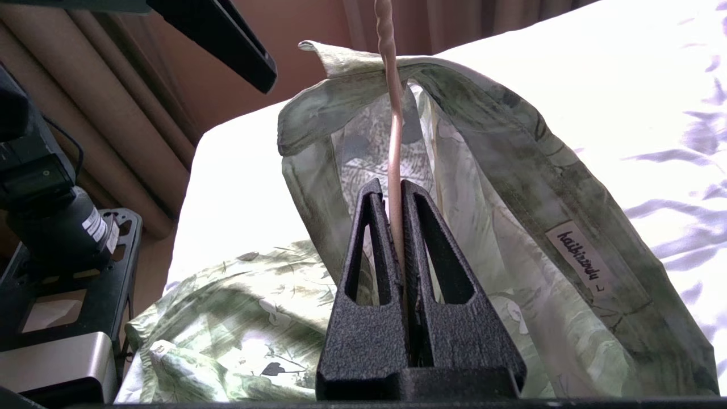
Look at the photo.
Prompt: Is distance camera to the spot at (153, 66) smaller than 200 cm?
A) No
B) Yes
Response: B) Yes

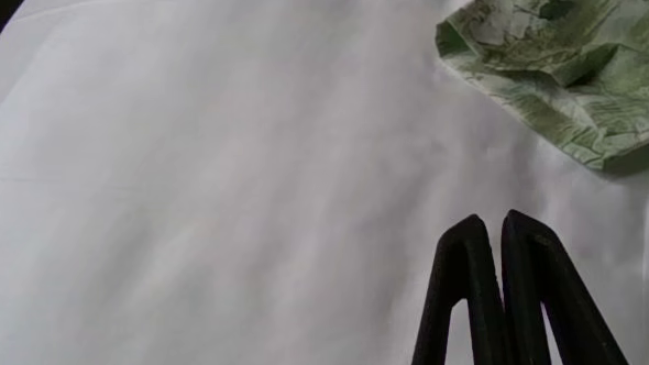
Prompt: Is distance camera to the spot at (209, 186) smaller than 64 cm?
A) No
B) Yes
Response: B) Yes

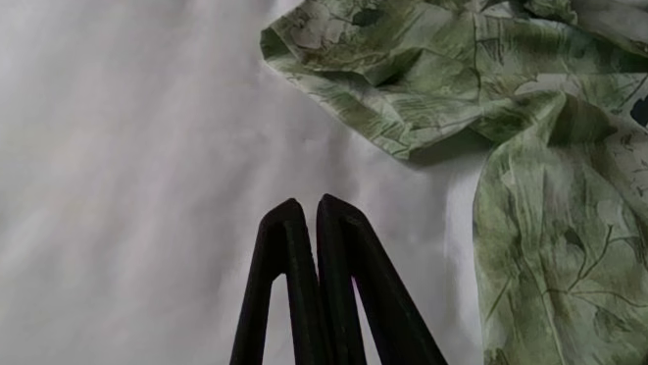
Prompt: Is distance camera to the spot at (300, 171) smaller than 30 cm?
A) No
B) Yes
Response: A) No

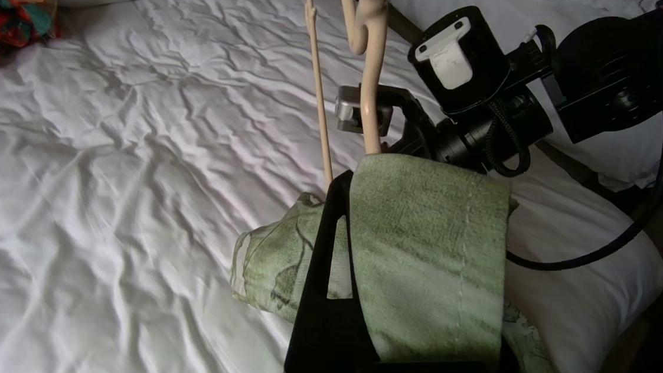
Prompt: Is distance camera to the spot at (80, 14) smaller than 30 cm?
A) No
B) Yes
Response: A) No

